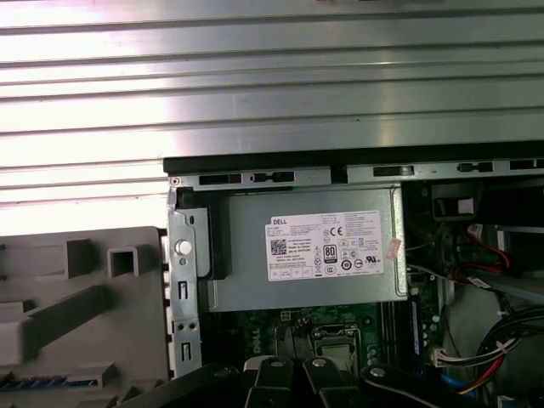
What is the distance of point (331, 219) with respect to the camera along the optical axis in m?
0.224

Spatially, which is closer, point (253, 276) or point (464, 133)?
point (253, 276)

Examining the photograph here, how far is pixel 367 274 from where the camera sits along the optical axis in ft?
0.734

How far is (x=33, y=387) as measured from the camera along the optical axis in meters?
0.347

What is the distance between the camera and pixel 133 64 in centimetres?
38.5

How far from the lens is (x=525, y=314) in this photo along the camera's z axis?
30.9 cm

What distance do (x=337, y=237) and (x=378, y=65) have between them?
0.264m

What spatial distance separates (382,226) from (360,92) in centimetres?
22.4

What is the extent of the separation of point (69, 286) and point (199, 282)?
0.239 metres

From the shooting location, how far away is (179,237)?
20.8cm

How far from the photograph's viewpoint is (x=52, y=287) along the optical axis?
0.367m

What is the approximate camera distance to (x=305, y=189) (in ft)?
0.729

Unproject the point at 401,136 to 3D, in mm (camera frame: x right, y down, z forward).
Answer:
(151, -83, 390)

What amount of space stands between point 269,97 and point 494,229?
0.871 feet

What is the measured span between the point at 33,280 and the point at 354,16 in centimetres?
47.3

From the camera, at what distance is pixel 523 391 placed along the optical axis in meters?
0.368

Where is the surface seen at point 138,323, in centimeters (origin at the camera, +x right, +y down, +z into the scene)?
(-14.7, 12.8, 36.9)

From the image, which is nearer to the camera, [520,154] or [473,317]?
[520,154]

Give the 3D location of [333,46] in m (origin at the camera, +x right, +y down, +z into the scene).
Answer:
(0.072, -0.189, 0.391)

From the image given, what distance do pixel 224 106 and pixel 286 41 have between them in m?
0.105

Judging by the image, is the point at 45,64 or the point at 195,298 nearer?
the point at 195,298
